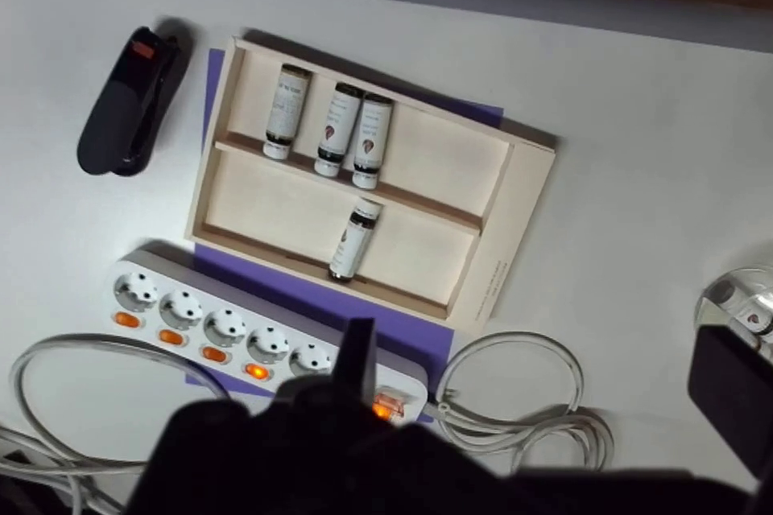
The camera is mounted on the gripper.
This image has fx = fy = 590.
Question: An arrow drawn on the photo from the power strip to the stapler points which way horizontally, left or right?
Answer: Left

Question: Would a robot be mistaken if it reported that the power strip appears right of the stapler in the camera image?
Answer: No

